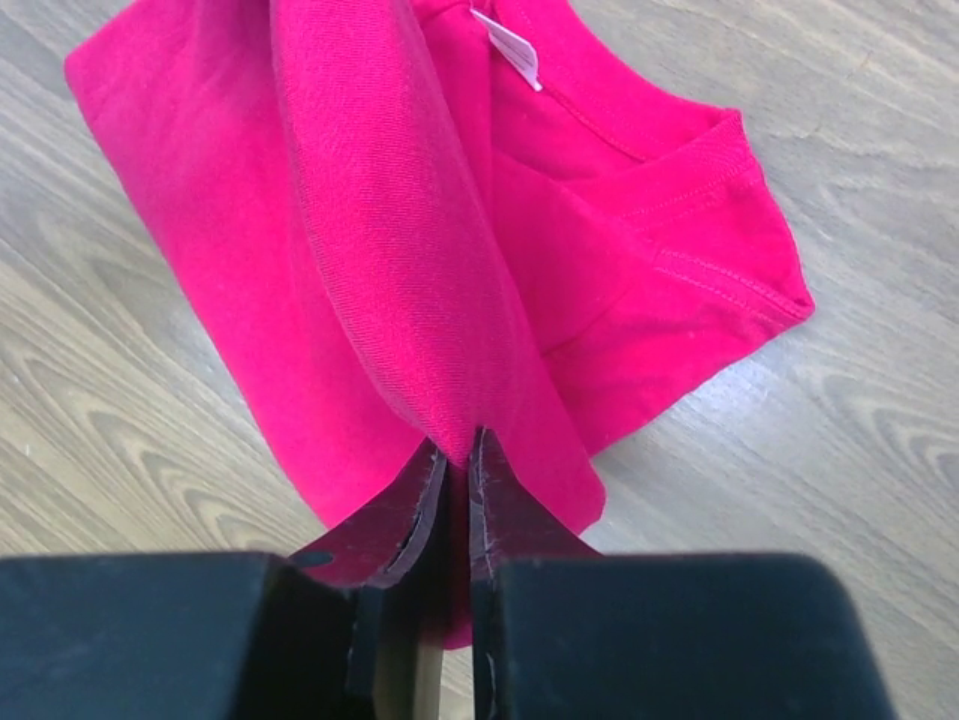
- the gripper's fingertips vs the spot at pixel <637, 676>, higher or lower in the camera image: Higher.
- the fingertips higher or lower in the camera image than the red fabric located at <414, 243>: Lower.
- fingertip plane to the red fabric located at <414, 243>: 2 cm.
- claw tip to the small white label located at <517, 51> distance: 17 cm.
